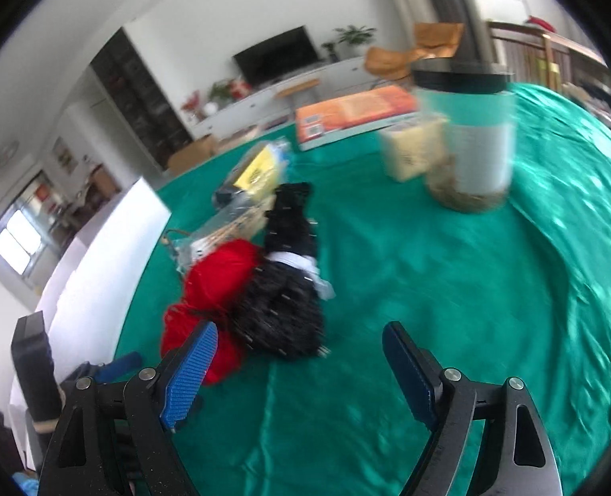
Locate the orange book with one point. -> (354,113)
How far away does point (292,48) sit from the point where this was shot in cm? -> Close to 204.2 cm.
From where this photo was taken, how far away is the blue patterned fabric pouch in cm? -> I can't spot any blue patterned fabric pouch.
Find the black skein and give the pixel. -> (282,304)
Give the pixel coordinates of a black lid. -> (463,80)
